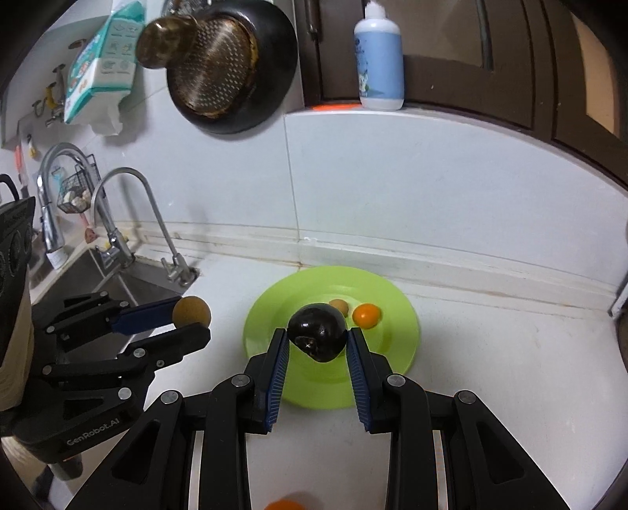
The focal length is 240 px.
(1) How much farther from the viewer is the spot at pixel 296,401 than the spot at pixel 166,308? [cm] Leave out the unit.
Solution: 8.2
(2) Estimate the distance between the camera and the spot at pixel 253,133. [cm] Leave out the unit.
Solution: 30.3
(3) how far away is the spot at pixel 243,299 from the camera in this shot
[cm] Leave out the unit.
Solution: 36.4
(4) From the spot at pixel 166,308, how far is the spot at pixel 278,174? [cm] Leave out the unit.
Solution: 26.4
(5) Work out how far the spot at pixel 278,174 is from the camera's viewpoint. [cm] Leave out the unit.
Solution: 33.7
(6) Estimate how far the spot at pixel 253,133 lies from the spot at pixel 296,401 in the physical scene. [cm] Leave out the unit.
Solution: 35.0
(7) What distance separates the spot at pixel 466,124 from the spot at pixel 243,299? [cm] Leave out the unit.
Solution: 39.7
